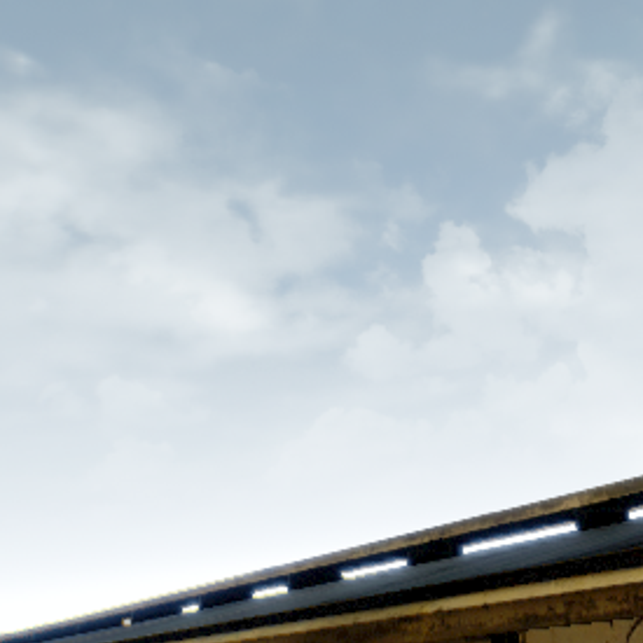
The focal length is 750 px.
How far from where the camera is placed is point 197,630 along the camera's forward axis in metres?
2.86

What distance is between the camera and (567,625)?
4.90ft

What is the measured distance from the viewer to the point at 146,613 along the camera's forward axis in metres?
6.74

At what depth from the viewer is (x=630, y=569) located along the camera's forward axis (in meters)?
1.42

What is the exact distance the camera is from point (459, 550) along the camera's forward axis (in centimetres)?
426

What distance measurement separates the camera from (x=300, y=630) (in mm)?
2255

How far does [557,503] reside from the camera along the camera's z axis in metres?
3.20

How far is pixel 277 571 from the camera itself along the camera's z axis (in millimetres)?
4939
